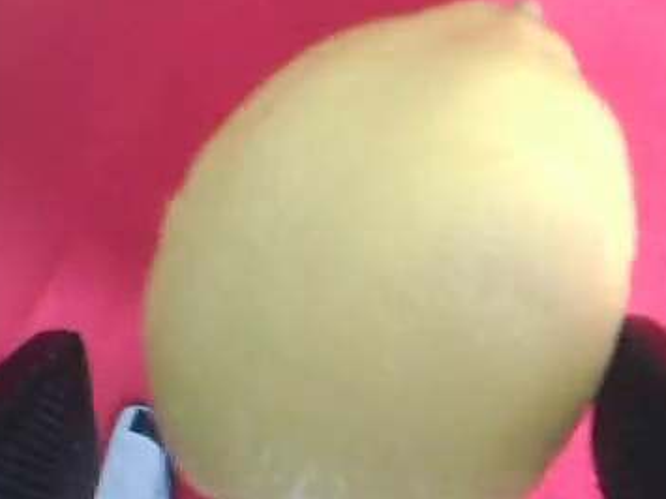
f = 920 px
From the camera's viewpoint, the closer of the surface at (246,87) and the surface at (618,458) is the surface at (618,458).
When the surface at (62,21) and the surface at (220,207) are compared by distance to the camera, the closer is the surface at (220,207).
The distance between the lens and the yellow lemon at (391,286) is 3.9 inches.
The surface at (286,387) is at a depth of 4.0 inches.
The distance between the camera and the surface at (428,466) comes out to 4.0 inches.
